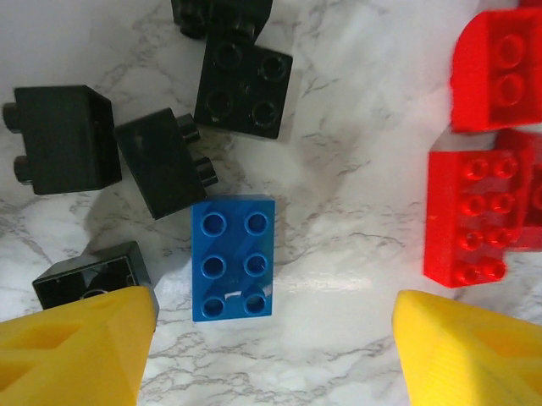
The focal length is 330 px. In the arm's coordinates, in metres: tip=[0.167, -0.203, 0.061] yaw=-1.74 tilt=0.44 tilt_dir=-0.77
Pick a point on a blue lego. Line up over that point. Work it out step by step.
Blue lego: at (233, 258)
Spot straight below the gripper: (252, 267)
Offset right in the image ≈ -0.007 m
Offset up in the image ≈ 0.004 m
Image right, in the arm's axes = (cos(yaw), sin(yaw)) = (cos(-1.74), sin(-1.74)) = (-0.168, -0.986)
Image up, in the arm's axes = (-sin(yaw), cos(yaw)) = (0.986, -0.168)
Move = offset right × image right + offset up × image up = -0.007 × (-0.168, -0.986) + 0.004 × (0.986, -0.168) = (0.005, 0.006) m
Target = tip + move = (0.167, -0.203) + (0.005, 0.006) = (0.172, -0.197) m
Length of the move = √(0.005² + 0.006²) = 0.008 m
Lined up to begin with (within 0.02 m)? 0.008 < 0.02, so yes
